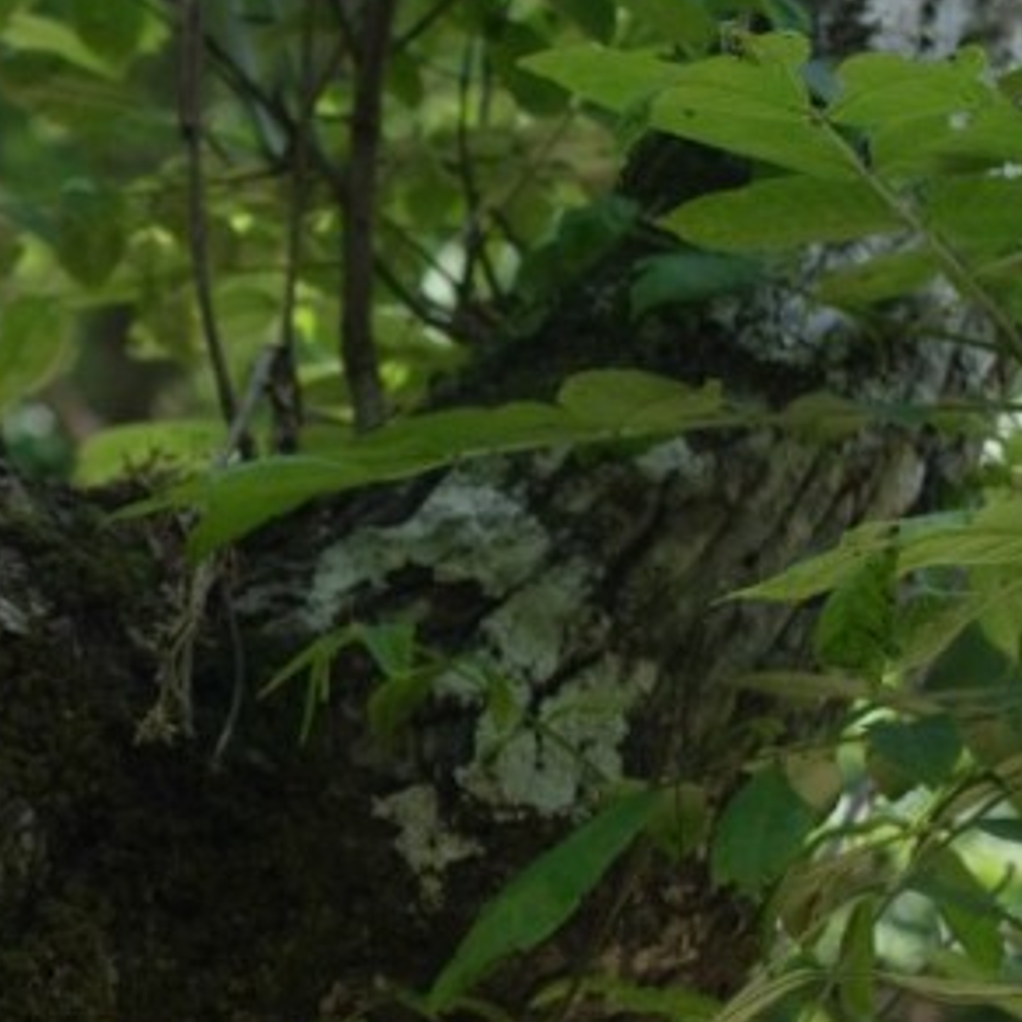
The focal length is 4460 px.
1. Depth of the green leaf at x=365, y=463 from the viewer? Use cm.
109.8 centimetres
